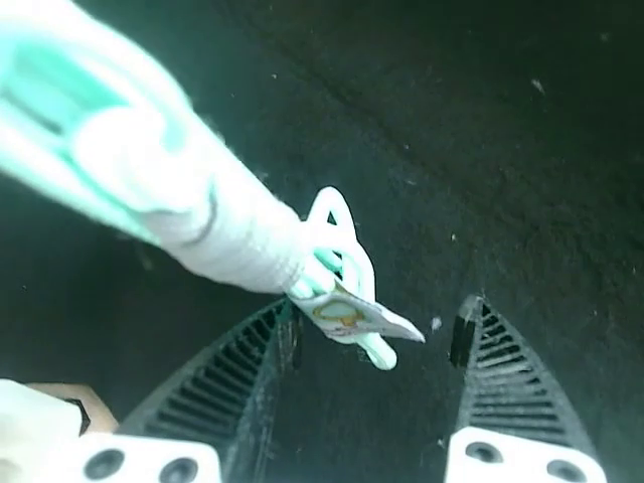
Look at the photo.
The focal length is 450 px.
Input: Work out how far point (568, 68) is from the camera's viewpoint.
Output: 29.4 cm.
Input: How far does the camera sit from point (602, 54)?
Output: 29.5 cm.
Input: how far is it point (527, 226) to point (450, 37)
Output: 14.3 cm.
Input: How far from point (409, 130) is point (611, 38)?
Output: 15.4 cm.
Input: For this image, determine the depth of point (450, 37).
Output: 30.4 cm.
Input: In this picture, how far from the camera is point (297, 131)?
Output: 27.4 cm.
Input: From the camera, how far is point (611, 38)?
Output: 29.8 cm.
